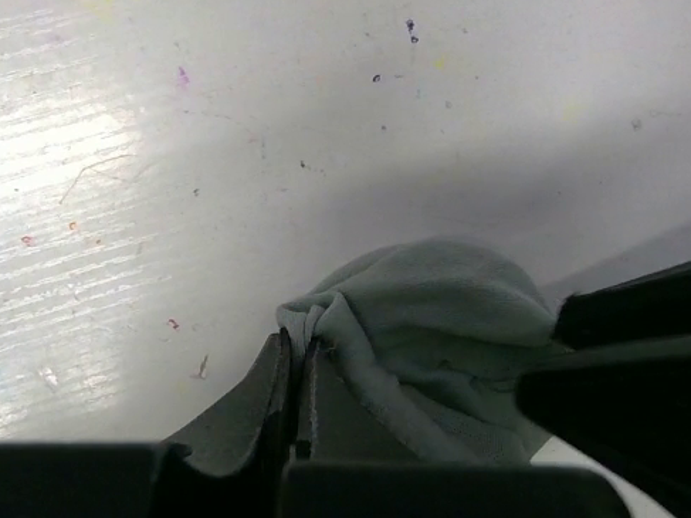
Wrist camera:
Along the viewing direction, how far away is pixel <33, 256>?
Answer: approximately 0.142 m
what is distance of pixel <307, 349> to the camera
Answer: approximately 0.130 m
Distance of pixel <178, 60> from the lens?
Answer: approximately 0.144 m
